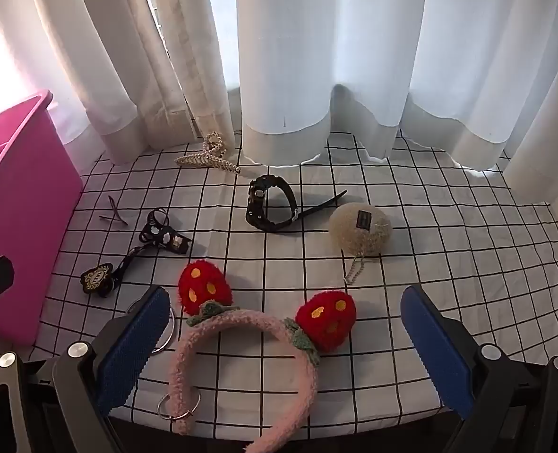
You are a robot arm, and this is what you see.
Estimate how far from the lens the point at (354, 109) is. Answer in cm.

42.5 cm.

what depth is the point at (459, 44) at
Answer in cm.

28.4 cm.

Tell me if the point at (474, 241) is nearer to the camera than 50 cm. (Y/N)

Y.

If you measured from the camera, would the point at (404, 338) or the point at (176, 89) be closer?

The point at (404, 338).

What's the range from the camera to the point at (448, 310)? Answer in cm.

30.0 cm.

